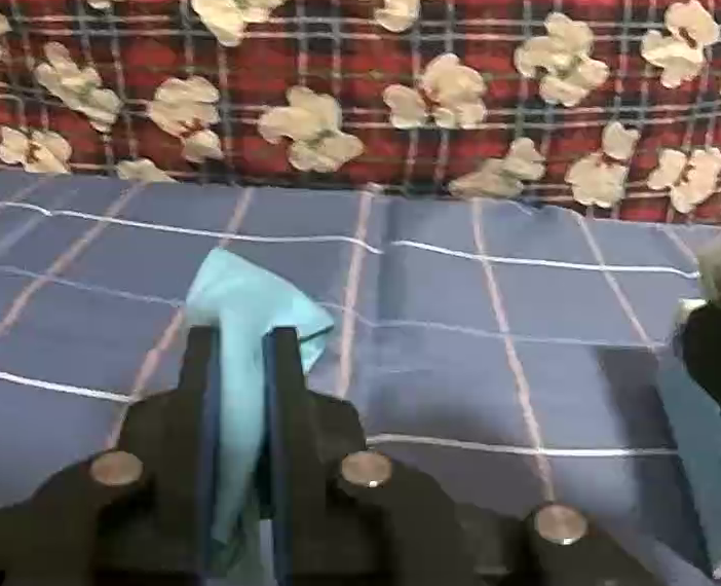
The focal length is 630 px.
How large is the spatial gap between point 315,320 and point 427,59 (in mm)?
344

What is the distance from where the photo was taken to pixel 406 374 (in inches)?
11.86

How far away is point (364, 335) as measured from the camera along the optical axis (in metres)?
0.326

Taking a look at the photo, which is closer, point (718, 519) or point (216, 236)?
point (718, 519)

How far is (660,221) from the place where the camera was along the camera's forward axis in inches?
20.60

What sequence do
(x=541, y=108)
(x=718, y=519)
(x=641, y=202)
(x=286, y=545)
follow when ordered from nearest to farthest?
(x=286, y=545), (x=718, y=519), (x=541, y=108), (x=641, y=202)

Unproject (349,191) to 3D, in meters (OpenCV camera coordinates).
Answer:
(-0.008, -0.080, 0.494)

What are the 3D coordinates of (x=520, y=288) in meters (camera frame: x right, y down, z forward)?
(0.101, -0.001, 0.389)

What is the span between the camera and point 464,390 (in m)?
0.296

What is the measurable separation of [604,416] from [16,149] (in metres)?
0.507

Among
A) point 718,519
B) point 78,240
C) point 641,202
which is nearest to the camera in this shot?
point 718,519

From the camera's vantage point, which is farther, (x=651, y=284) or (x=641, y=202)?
(x=641, y=202)

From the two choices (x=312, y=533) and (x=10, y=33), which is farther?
(x=10, y=33)

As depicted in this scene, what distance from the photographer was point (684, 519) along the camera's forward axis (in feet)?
0.736

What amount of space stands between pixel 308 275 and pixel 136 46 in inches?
8.71

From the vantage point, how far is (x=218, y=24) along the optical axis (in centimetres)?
41.1

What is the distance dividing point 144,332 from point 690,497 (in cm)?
27.1

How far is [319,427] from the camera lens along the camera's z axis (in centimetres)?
9.4

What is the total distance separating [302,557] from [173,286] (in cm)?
30.0

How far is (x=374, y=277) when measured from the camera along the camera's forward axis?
38.4cm

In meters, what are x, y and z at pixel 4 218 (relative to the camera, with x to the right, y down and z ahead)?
(-0.257, -0.048, 0.402)

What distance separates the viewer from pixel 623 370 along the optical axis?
31.8 centimetres

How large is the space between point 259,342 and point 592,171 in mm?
441
